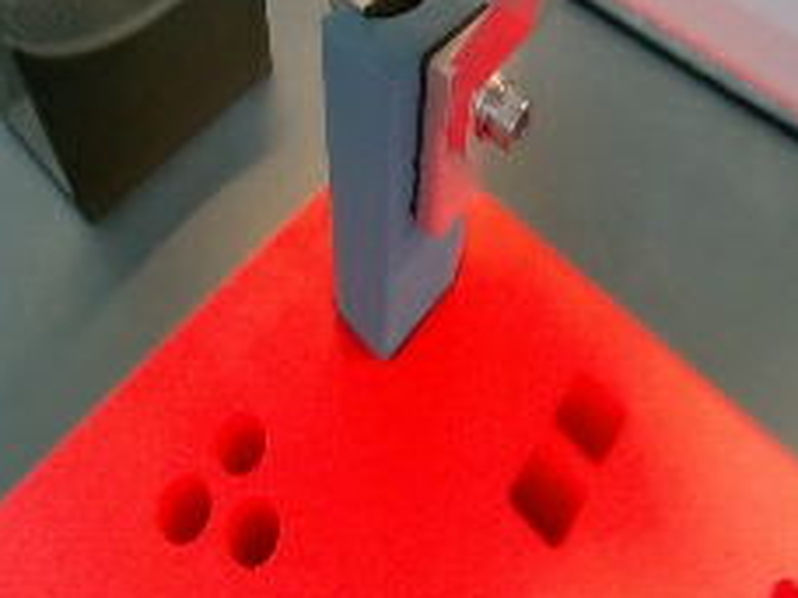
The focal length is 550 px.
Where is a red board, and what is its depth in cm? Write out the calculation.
Location: (369, 519)
Edge pixels: (50, 459), (792, 459)
Span in the image = 792 − 50 = 742 px
True span ≈ 21.9 cm
Depth = focal length × true span ÷ span in the image = 550 × 21.9 ÷ 742 = 16.2 cm
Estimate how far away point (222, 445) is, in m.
0.163
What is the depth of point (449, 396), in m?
0.169
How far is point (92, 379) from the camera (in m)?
0.222
